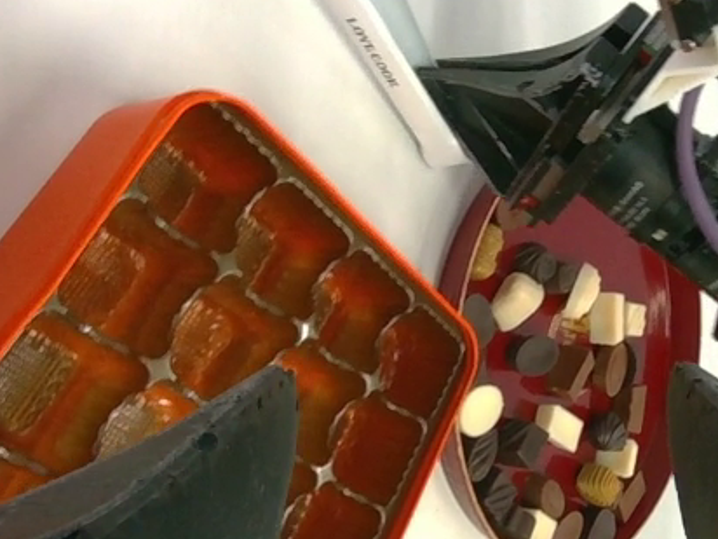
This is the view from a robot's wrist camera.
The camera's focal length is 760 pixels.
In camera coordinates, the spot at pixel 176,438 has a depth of 0.107 m.
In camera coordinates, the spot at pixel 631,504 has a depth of 0.531 m.
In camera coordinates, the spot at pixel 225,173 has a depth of 0.297 m.
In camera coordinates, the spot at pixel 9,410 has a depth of 0.276 m.
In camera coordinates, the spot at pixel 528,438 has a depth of 0.435 m.
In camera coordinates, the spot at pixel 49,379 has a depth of 0.282 m.
